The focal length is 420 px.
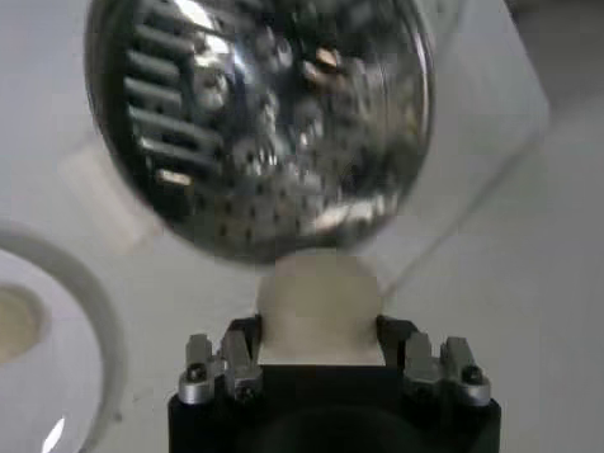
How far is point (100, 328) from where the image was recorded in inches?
19.22

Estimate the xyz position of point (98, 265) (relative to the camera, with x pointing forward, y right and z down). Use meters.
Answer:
(0.481, -0.237, 0.046)

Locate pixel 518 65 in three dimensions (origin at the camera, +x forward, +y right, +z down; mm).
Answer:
(684, 358, -266)

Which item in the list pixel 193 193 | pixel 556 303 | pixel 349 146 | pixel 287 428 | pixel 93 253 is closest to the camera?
pixel 287 428

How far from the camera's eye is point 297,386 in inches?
5.97

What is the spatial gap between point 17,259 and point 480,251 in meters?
0.65

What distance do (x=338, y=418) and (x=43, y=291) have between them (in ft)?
1.40

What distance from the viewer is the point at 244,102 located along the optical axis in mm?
391

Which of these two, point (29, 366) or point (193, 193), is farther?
point (29, 366)

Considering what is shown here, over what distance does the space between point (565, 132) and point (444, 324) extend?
1.465 feet

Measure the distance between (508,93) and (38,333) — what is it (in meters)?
0.75

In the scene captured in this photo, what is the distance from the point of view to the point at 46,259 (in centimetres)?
46.1

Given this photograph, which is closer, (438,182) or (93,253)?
(93,253)

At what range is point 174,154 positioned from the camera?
0.37m

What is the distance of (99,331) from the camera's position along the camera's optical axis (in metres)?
0.49

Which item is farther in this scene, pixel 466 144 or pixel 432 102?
pixel 466 144

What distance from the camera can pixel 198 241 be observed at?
38.4 centimetres

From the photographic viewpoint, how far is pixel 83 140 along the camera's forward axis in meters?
0.46

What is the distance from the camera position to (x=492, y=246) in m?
0.70

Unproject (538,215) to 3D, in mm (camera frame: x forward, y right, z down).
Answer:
(720, 412, -20)

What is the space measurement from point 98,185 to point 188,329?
205 mm

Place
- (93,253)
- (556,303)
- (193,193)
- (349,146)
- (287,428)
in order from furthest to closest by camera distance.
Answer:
(556,303) > (93,253) > (349,146) > (193,193) > (287,428)

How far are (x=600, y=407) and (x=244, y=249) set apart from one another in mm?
437
